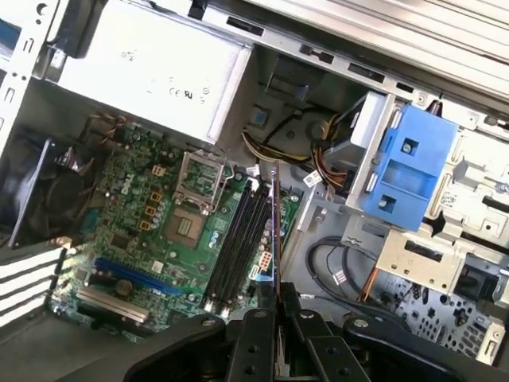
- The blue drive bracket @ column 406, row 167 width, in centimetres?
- I'd put it at 5 centimetres.
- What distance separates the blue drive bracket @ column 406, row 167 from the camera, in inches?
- Approximately 9 inches.
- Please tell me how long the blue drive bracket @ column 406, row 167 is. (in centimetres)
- Best guess, 8 centimetres.
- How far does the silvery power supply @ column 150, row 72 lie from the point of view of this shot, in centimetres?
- It's roughly 23 centimetres from the lens.
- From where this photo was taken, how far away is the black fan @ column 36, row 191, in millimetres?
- Around 246 millimetres.
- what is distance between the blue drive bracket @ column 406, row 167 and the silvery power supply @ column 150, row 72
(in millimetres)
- Around 199 millimetres, point to point.
